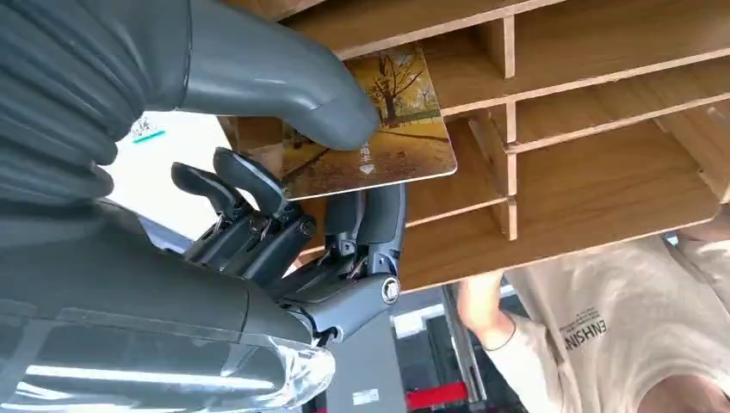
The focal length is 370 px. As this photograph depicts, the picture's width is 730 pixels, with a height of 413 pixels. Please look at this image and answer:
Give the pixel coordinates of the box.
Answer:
(603,171)

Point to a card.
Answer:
(388, 130)

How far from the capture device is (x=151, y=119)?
21.8cm

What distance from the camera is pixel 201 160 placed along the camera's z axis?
25.9 centimetres
